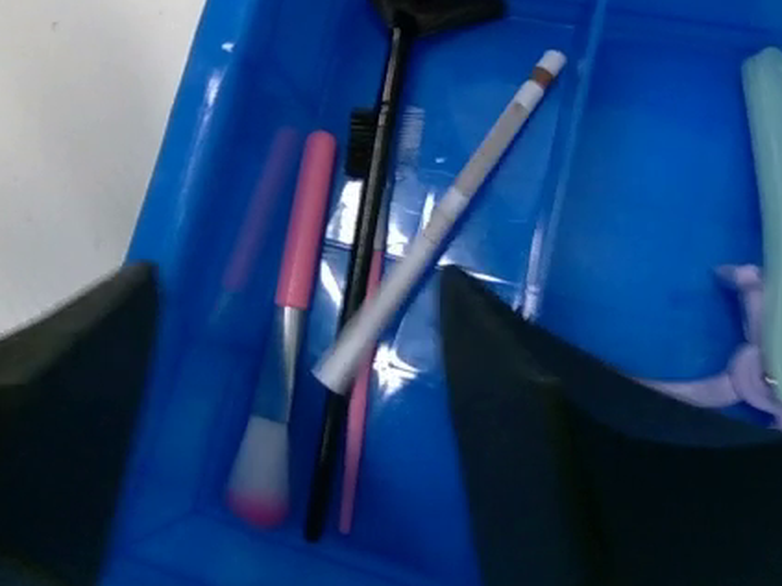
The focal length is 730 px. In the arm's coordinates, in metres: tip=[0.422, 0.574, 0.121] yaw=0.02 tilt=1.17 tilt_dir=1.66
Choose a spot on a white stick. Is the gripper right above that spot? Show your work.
White stick: at (337, 368)
Going straight down, the gripper lands at: (345, 317)
Error right in the image: about -0.002 m
Error up in the image: about -0.015 m
Image right, in the arm's axes = (cos(yaw), sin(yaw)) = (cos(0.02), sin(0.02)) = (1.000, 0.020)
Image up, in the arm's axes = (-sin(yaw), cos(yaw)) = (-0.020, 1.000)
Move = error right * image right + error up * image up = -0.002 * (1.000, 0.020) + (-0.015) * (-0.020, 1.000) = (-0.002, -0.015) m
Target = tip + move = (0.422, 0.574) + (-0.002, -0.015) = (0.420, 0.559) m
Distance to move = sqrt((-0.002)^2 + (-0.015)^2) = 0.015 m
Lined up (within 0.02 m)? 0.015 < 0.02, so yes
